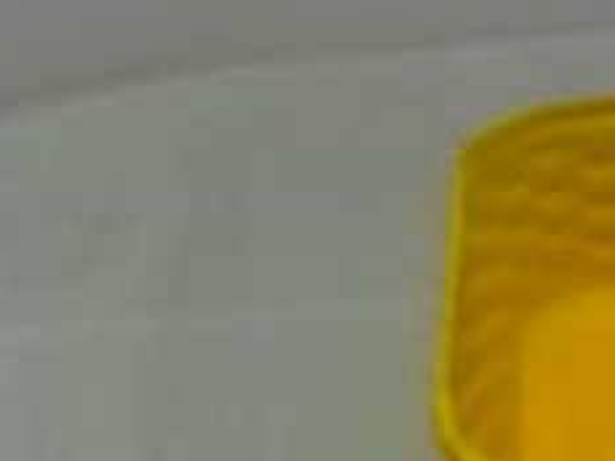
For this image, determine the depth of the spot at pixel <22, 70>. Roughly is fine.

68 centimeters

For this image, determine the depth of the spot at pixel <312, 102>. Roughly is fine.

65 centimeters

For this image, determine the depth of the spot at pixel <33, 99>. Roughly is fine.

69 centimeters

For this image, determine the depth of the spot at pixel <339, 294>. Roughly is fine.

51 centimeters

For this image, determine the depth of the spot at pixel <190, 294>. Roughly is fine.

53 centimeters

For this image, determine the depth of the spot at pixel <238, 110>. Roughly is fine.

65 centimeters

